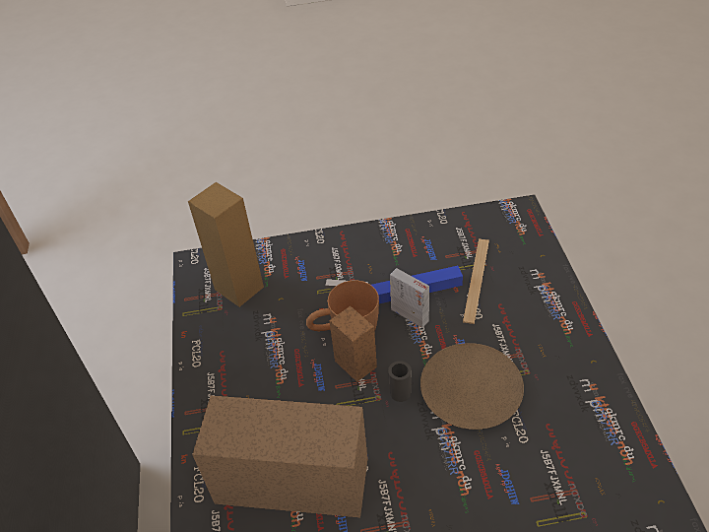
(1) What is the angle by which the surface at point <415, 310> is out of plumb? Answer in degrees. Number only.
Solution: 0
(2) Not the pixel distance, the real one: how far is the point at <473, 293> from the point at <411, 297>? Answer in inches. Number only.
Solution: 4.9
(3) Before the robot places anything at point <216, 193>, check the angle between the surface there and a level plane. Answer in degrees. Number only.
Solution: 0
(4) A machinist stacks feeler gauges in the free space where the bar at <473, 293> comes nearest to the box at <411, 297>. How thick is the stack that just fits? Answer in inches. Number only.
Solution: 2.0
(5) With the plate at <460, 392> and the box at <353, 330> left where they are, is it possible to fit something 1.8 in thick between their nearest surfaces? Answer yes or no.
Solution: Yes.
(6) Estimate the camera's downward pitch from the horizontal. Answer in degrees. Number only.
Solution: 47
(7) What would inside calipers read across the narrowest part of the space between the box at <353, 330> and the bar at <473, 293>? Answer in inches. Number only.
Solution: 6.0
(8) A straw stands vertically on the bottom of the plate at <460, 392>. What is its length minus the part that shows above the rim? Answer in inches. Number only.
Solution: 0.3
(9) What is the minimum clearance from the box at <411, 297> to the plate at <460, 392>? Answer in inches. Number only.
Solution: 2.2
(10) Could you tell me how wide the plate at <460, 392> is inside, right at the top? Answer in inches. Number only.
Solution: 5.5
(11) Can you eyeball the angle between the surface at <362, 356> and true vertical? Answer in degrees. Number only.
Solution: 0
